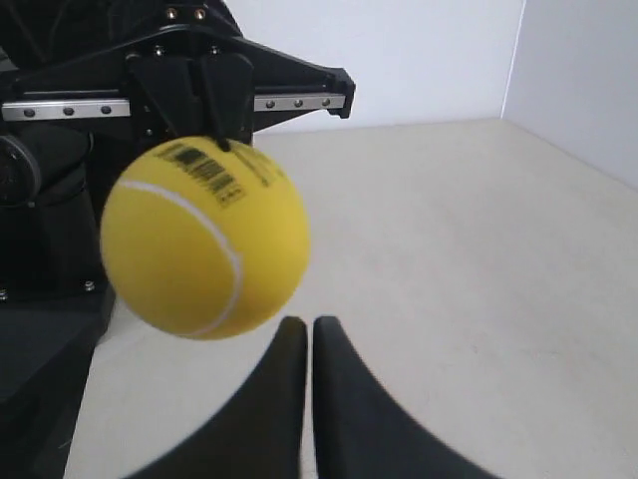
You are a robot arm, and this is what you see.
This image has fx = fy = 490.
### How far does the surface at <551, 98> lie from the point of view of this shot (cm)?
85.9 centimeters.

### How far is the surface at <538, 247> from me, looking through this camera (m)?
0.569 meters.

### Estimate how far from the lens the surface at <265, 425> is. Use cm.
7.1 centimeters.

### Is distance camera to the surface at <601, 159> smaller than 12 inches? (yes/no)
No.

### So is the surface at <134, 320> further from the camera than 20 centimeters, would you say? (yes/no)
Yes.

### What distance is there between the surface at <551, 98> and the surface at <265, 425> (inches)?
36.3 inches.

